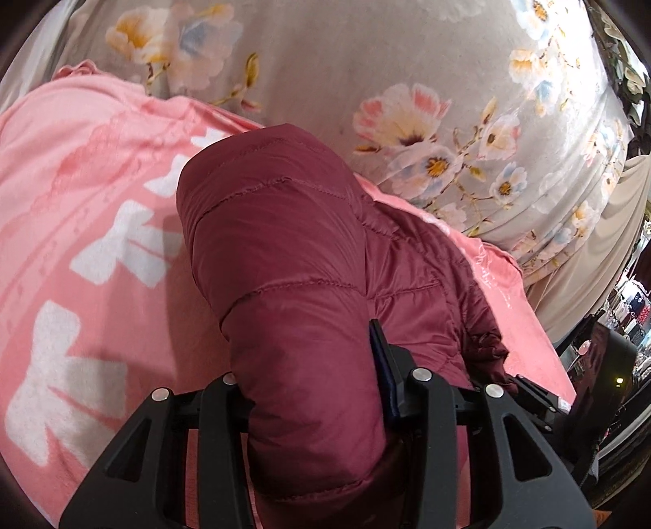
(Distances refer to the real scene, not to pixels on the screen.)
**From point <282, 405>, how far is point <440, 167>? Round it.**
About 0.65 m

**what depth is point <393, 396> at
Round it.**
About 0.07 m

**Is point <440, 167> less than 0.3 m from the camera? True or false?**
False

**How long would a straight line from point <393, 396> to point <315, 125> be? Round it.**
About 0.50 m

